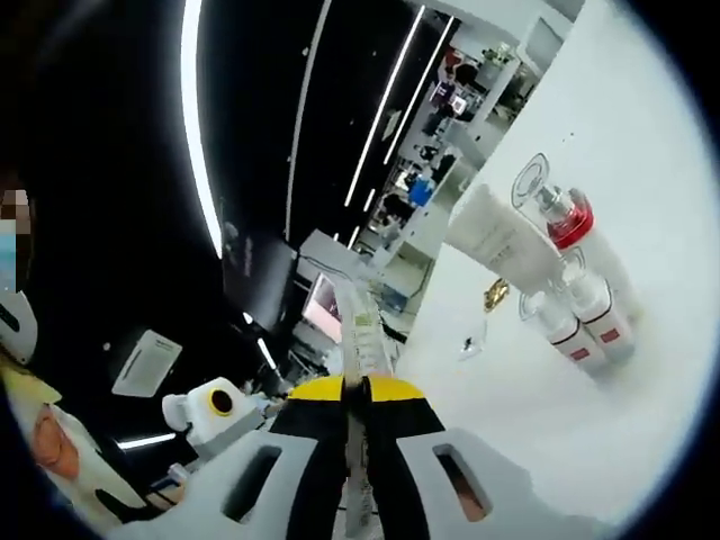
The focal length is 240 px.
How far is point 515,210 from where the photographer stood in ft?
0.441

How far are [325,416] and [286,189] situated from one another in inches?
146.03

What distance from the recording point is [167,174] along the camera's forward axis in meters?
1.526

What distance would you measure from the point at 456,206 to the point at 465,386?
102.5 cm

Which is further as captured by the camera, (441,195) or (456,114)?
(456,114)

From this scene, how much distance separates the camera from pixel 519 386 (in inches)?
8.17

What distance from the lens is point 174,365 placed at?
259.7 cm

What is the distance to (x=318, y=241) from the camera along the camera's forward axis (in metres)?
4.704

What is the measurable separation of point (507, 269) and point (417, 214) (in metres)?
3.016

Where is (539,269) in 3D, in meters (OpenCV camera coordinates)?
(0.140, -0.001, 0.143)

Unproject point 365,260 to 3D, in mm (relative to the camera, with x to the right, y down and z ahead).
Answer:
(159, -192, 4251)

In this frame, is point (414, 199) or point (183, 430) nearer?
point (183, 430)

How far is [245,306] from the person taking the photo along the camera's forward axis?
1081 mm

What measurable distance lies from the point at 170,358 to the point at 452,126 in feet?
16.421

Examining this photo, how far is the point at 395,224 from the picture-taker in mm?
4415

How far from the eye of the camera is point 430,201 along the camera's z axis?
8.463 feet

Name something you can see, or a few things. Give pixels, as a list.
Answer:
- tabletop (630, 147)

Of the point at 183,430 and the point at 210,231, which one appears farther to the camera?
the point at 210,231
